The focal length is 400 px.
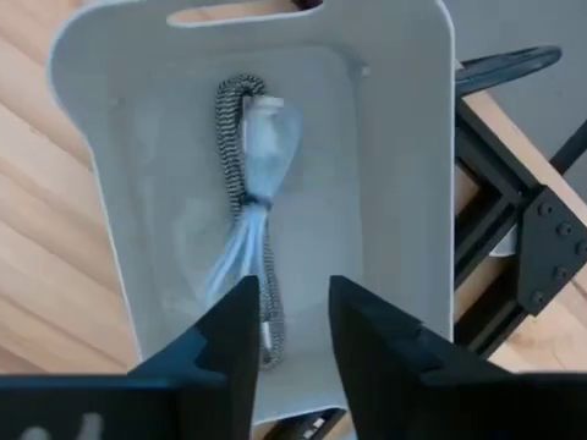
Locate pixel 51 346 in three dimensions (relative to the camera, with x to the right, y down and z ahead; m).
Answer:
(-0.142, 0.075, 0.220)

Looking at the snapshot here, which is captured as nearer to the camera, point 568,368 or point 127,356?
point 127,356

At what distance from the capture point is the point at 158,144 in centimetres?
21.2

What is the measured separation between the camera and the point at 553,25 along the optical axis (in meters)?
1.206

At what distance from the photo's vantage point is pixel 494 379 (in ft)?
0.151

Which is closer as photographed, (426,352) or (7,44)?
(426,352)

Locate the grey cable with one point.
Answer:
[237,146]

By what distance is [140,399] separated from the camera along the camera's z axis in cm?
3.3

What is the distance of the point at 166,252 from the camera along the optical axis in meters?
0.225

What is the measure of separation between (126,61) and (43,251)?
115 millimetres

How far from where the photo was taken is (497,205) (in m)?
0.247

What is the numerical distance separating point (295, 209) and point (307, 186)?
1.6 cm

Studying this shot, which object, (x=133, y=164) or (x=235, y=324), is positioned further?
(x=133, y=164)

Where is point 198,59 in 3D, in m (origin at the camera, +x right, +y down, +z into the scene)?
(-0.050, -0.085, 0.206)

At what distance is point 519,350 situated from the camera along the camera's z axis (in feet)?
0.975

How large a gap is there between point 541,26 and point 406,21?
1.322 metres

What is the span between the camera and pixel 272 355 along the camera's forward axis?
0.243 meters

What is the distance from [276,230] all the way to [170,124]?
8.6 cm
